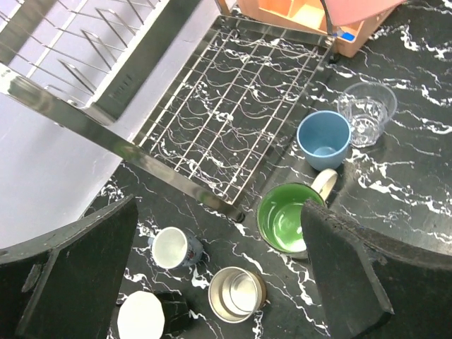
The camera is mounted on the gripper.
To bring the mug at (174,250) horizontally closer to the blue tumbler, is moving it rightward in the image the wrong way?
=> No
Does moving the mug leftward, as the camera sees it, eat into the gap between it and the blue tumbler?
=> No
